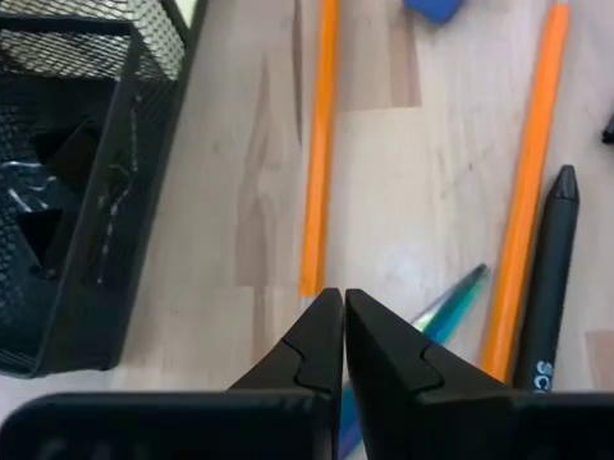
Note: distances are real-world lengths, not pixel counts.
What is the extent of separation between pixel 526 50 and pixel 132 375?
18.2 cm

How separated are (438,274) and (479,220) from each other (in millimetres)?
23

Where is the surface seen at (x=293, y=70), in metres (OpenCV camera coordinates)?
(-0.005, -0.061, 0.160)

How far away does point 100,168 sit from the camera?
0.12m

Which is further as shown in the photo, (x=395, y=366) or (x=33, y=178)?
(x=33, y=178)

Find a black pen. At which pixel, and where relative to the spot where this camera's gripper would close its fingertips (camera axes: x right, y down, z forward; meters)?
(551,276), offset (0.065, -0.006, 0.017)

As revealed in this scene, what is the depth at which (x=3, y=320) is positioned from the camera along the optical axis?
14.0 cm

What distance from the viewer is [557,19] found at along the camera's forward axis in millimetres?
153

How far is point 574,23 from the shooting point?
0.510 ft

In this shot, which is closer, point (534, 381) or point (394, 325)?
point (394, 325)

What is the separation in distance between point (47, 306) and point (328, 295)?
0.10 m

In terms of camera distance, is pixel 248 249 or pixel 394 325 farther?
pixel 248 249

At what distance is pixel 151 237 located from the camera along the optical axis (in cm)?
14.7

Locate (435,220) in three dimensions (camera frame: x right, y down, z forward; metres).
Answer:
(0.044, -0.003, 0.141)

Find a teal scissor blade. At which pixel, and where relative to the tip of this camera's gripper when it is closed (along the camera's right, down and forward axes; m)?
[454, 297], offset (0.038, 0.001, 0.024)

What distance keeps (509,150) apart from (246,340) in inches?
4.40

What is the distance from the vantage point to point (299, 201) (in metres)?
0.15

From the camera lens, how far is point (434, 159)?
0.15m

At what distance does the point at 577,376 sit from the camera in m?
0.12
